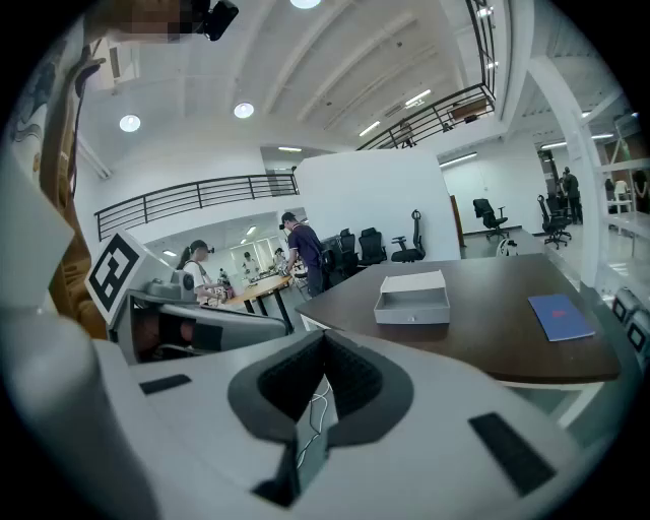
### Quick one: how much further out is the surface at column 412, row 125 than the surface at column 441, row 245? Roughly is fine.
0.8 meters.

### At what distance from the camera does the surface at column 324, row 209 appear? Roughly is fine.
3.9 meters.

### In this picture, how far from the camera is the surface at column 454, row 253? Roughly is fine.
2.3 meters.

### Distance of the surface at column 407, row 201 from camera < 2 meters? (yes/no)
No.

### Give me the range from the camera to the surface at column 384, row 232. Roughly is fine.
3.0 meters.

